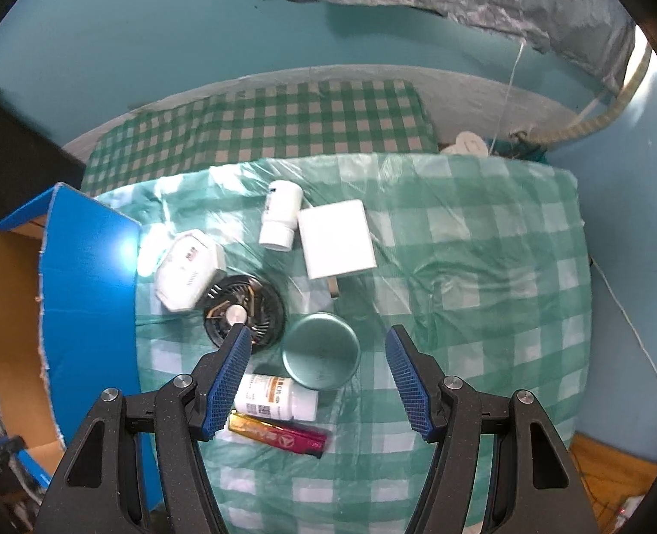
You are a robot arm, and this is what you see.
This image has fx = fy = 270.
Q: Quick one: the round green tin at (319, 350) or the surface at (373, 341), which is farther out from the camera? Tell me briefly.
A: The surface at (373, 341).
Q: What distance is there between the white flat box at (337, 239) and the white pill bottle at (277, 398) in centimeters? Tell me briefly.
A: Straight line: 11.6 centimeters.
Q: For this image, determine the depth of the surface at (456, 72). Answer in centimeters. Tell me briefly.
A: Looks like 54.5 centimeters.
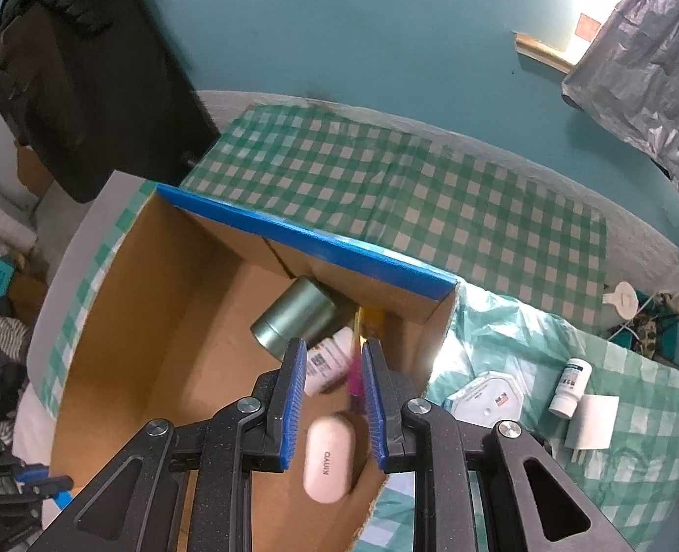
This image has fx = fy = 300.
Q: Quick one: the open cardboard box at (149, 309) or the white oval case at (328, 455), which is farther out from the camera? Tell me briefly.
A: The open cardboard box.
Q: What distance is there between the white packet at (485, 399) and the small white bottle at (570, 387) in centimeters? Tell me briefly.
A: Straight line: 8.3 centimeters.
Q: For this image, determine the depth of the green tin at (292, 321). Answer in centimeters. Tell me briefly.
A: Looks like 22.1 centimeters.
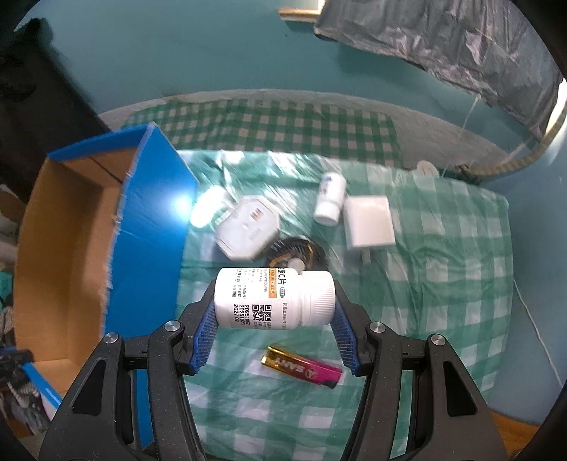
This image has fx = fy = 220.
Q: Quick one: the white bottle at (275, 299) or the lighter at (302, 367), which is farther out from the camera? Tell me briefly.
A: The lighter.
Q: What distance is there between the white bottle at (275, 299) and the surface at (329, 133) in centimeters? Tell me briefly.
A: Straight line: 69.1 centimeters.
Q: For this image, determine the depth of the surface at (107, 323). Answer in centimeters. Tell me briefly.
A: Looks like 10.2 centimeters.
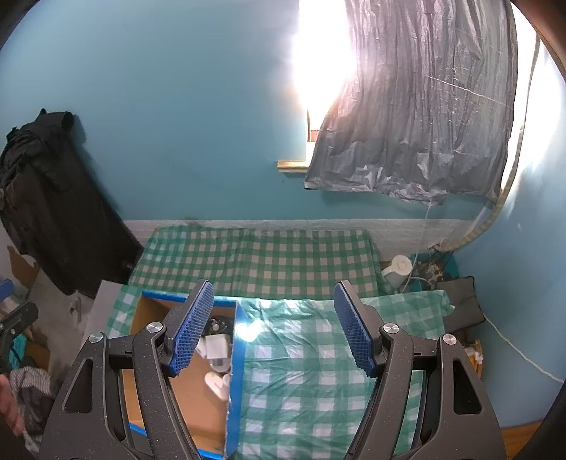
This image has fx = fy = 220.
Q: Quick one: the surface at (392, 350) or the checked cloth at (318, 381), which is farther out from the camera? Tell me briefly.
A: The checked cloth at (318, 381).
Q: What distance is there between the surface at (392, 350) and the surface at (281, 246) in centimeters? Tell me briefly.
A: Straight line: 92.4 centimeters.
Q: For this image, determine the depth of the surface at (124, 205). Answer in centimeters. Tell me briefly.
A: Looks like 103.3 centimeters.
